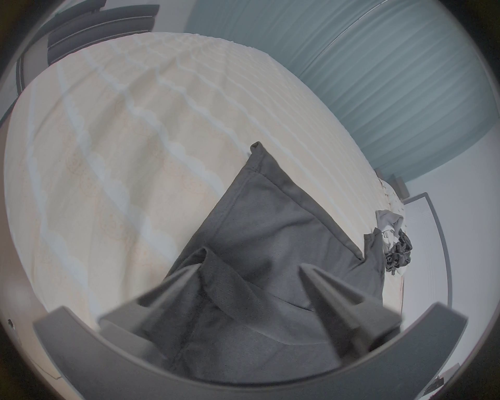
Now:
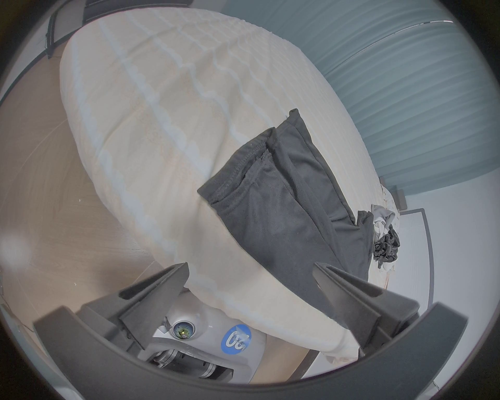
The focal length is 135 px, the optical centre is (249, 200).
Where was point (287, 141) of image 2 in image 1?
[251, 203]
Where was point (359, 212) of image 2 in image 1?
[366, 237]
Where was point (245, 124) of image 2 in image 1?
[169, 208]
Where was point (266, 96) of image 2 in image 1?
[210, 133]
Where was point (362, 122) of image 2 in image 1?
[346, 117]
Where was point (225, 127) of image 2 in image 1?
[130, 239]
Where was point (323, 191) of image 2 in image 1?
[317, 251]
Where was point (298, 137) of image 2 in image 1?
[268, 187]
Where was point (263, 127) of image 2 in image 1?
[203, 200]
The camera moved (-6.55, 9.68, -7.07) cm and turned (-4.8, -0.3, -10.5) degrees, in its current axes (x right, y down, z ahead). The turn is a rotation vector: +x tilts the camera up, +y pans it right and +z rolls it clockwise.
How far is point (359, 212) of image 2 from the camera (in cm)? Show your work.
Same point in image 1: (366, 237)
Lens distortion: too large to triangulate
Estimated depth ≈ 39.0 cm
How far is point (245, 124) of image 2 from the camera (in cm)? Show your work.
Same point in image 1: (169, 208)
Lens distortion: too large to triangulate
Estimated depth ≈ 18.2 cm
